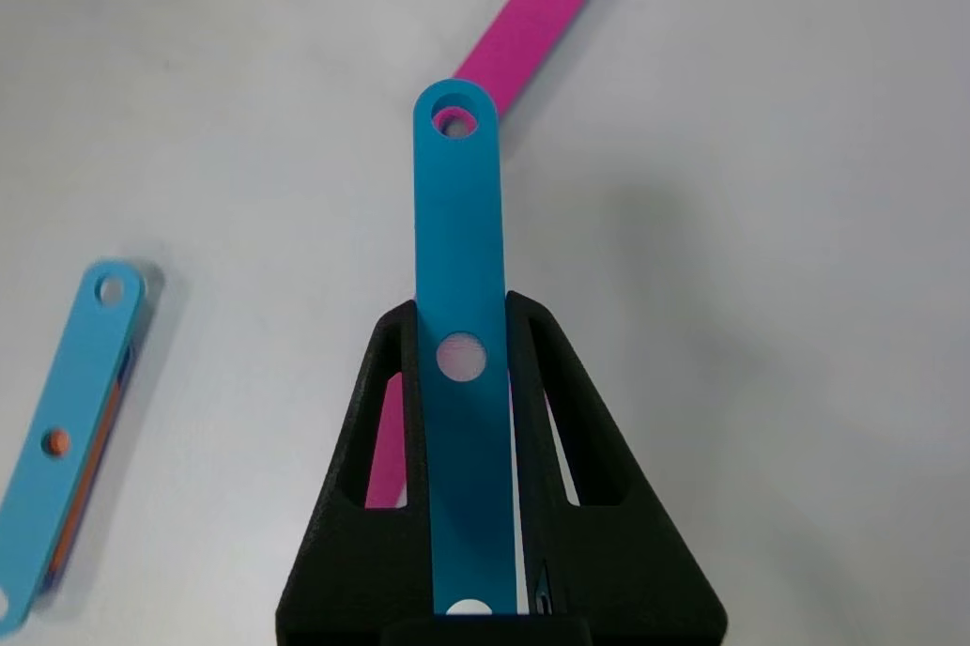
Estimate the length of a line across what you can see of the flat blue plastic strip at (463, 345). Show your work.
True span ≈ 10.5 cm
Edges: (449, 79), (478, 599)
Span in pixels = √((478 − 449)² + (599 − 79)²) = 521 px
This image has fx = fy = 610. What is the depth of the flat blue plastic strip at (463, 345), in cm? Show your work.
Distance = focal length × true span / span in pixels = 610 × 10.5 / 521 = 12.3 cm
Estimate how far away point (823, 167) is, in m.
0.20
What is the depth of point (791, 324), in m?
0.19
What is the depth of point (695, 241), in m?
0.19
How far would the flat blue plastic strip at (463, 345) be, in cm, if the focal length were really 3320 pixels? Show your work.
Distance = focal length × true span / span in pixels = 3320 × 10.5 / 521 = 66.9 cm
